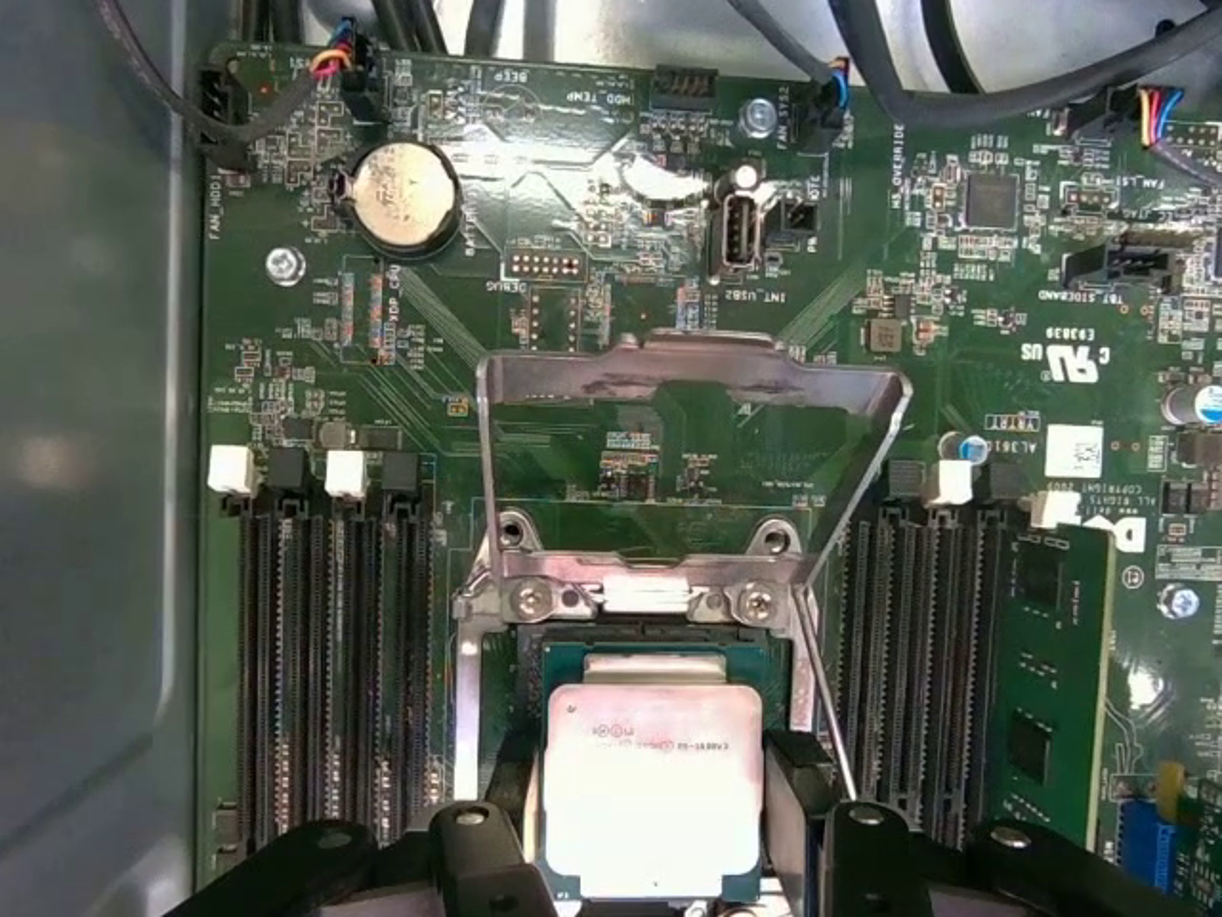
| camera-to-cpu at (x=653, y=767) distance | 14.9 cm |
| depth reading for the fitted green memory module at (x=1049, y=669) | 14.7 cm |
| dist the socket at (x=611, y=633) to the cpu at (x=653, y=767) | 2.7 cm |
